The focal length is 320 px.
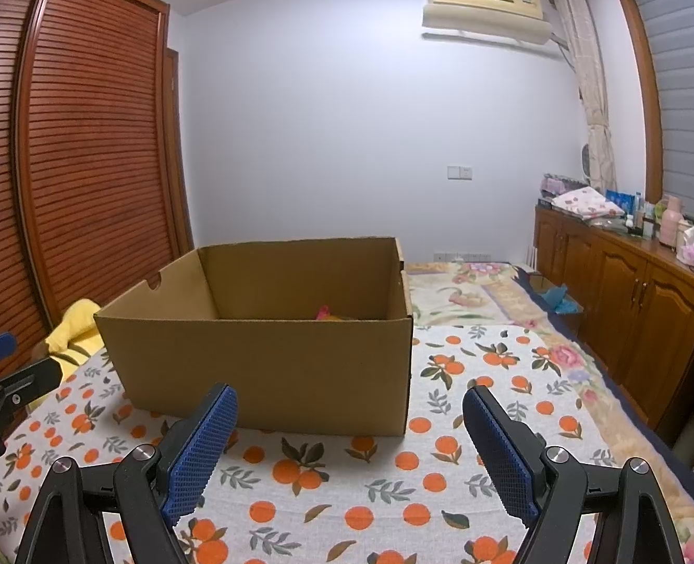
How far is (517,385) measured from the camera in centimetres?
30.8

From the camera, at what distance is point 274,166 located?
6.765 ft

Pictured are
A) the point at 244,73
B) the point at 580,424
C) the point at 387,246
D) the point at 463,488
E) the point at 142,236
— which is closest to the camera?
the point at 463,488

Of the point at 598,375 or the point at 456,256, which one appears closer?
the point at 598,375

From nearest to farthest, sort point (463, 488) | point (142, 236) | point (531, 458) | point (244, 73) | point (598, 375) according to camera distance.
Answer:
point (531, 458) → point (463, 488) → point (598, 375) → point (142, 236) → point (244, 73)

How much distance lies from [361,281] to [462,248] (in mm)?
1903

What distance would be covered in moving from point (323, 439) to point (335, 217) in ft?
6.532

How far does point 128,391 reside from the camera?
28.6 cm

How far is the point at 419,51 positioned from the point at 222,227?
6.164 feet

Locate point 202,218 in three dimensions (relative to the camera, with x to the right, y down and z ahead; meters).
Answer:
(-1.099, -0.495, 2.238)

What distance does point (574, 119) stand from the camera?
168.6 cm

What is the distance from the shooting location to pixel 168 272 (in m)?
0.386

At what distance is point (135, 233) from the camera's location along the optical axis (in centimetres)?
100.9

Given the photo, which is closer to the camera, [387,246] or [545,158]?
[387,246]

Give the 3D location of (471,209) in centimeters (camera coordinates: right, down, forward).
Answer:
(85.4, -50.4, 205.8)

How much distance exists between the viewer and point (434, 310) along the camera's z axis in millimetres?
1105

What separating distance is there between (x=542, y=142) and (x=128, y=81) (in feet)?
7.899

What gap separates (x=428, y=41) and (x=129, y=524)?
2.379m

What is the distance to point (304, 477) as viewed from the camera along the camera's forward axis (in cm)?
22.6

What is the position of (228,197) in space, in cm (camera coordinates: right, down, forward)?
(-85.9, -62.1, 216.5)

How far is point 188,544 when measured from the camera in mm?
154

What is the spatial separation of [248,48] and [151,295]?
2213 millimetres

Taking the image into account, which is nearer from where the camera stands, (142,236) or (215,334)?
(215,334)
